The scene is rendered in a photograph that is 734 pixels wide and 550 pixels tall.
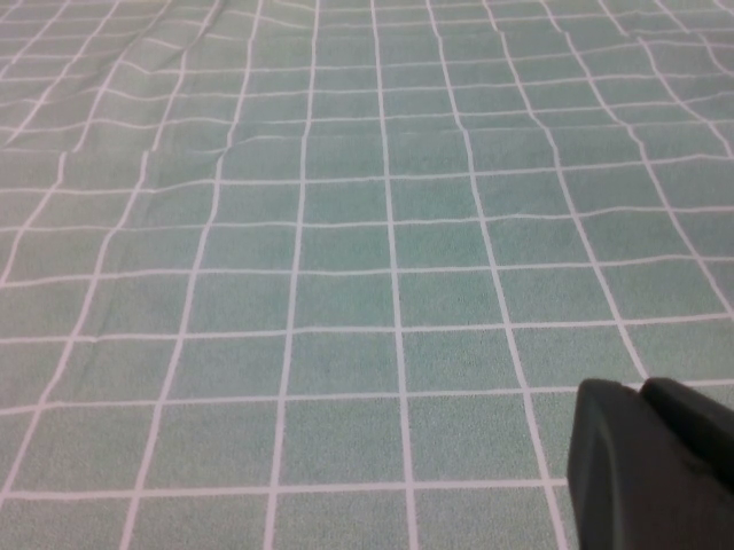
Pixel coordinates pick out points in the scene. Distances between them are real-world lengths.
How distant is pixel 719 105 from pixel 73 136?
405mm

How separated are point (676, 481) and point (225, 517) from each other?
0.191m

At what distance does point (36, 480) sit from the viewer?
253 millimetres

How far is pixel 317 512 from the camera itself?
0.238 metres

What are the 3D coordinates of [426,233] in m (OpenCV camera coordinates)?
(0.032, -0.026, 0.354)

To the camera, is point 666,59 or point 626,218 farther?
point 666,59

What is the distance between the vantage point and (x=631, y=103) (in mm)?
444

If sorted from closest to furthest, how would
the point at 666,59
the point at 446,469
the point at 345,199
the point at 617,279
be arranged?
the point at 446,469 → the point at 617,279 → the point at 345,199 → the point at 666,59

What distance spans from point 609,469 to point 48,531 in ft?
0.714

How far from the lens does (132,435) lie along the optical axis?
0.872 feet

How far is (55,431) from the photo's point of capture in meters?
0.270

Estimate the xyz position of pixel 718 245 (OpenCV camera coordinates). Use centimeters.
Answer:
(17.1, -1.9, 33.5)

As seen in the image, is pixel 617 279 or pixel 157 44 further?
pixel 157 44

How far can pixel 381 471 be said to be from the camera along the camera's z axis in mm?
249

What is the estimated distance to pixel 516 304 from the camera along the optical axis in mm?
311

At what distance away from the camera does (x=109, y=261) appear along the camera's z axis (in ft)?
1.138

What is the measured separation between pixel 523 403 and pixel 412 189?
0.509 ft

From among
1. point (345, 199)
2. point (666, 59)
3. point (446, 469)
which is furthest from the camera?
point (666, 59)

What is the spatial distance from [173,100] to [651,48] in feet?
1.123

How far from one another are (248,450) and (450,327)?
10.2 centimetres

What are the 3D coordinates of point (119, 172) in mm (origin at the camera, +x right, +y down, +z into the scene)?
(-143, -66, 409)

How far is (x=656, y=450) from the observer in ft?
0.276
